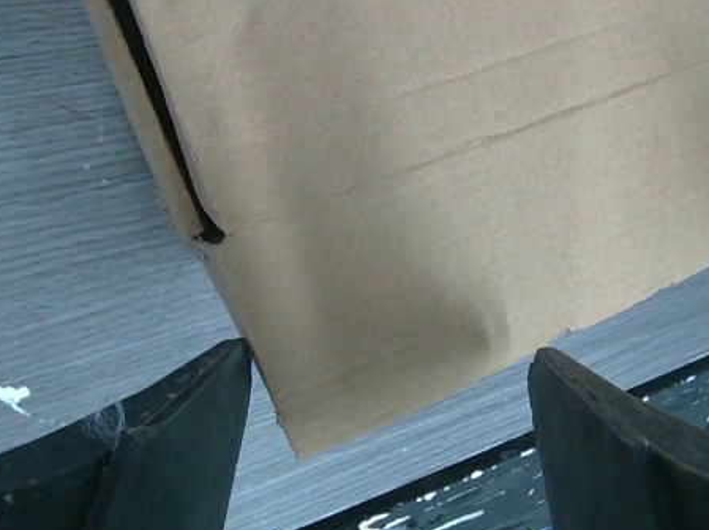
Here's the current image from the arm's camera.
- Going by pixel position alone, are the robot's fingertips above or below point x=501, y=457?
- above
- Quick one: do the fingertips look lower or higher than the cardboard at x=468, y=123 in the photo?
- lower
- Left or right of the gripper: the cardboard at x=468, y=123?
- right
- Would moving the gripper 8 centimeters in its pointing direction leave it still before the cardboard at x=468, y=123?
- no
